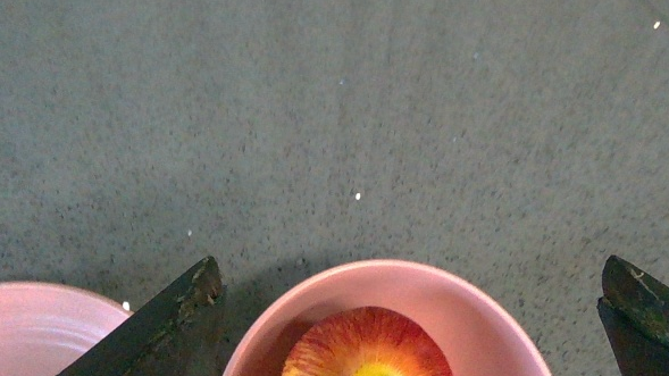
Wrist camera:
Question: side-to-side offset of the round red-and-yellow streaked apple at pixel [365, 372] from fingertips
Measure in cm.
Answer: Something like 0.8 centimetres to the left.

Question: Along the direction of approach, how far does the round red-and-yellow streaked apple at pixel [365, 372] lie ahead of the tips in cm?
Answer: About 2.7 centimetres, forward only.

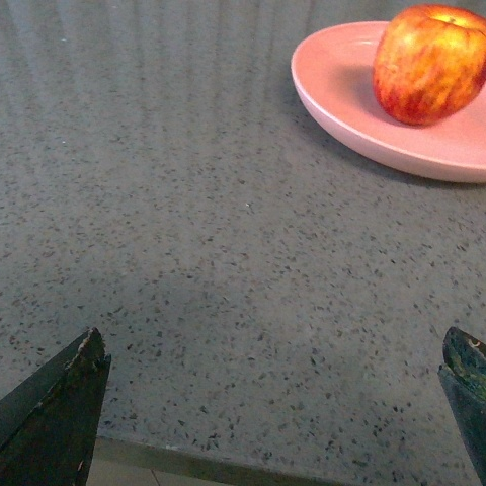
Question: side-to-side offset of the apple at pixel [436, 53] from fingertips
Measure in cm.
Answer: Something like 10.9 centimetres to the right.

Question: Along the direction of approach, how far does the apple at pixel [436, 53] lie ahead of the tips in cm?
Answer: About 17.5 centimetres, forward only.

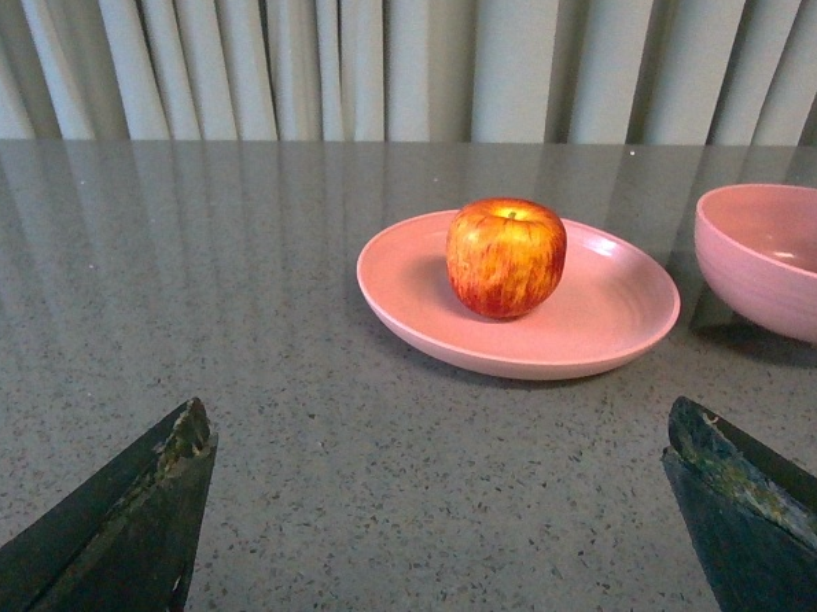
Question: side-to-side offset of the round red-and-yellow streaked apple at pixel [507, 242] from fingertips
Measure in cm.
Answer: Something like 5.9 centimetres to the right.

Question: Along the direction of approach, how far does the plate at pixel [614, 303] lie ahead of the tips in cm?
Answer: About 21.5 centimetres, forward only.

